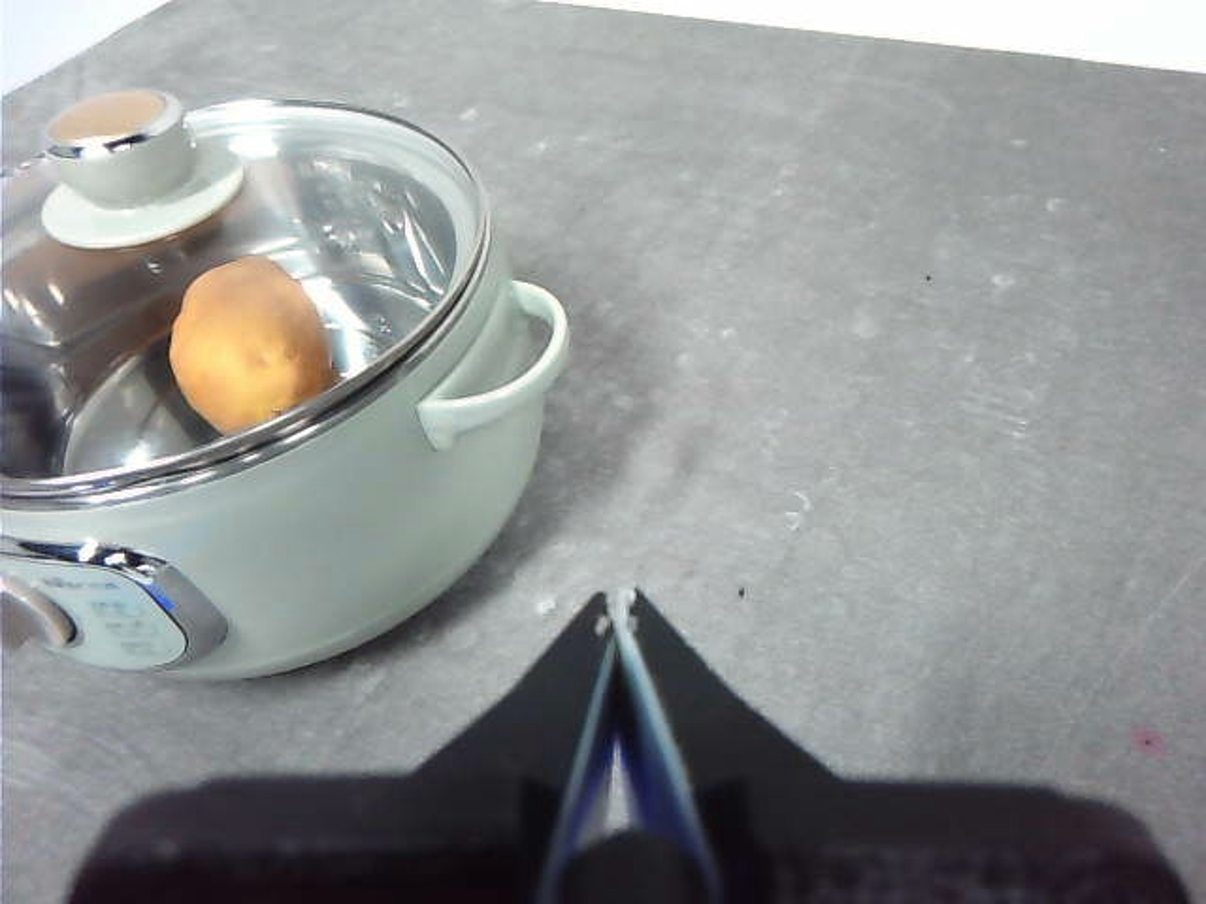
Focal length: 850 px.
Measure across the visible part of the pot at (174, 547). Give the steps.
True size ~ 25.3 cm
Edge pixels: (275, 671), (289, 103)
Size in pixels = sqrt((289 - 275)**2 + (671 - 103)**2) = 568 px
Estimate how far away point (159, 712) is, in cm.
35.7
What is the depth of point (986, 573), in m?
0.364
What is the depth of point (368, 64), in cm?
73.4
